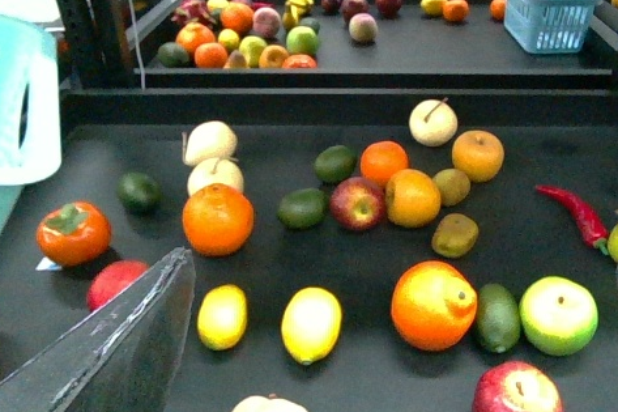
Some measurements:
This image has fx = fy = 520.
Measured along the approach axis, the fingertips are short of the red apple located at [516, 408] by 21.3 cm.
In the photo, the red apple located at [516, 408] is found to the right of the gripper.
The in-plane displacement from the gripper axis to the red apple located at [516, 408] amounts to 13.3 cm to the right and 36.3 cm down.
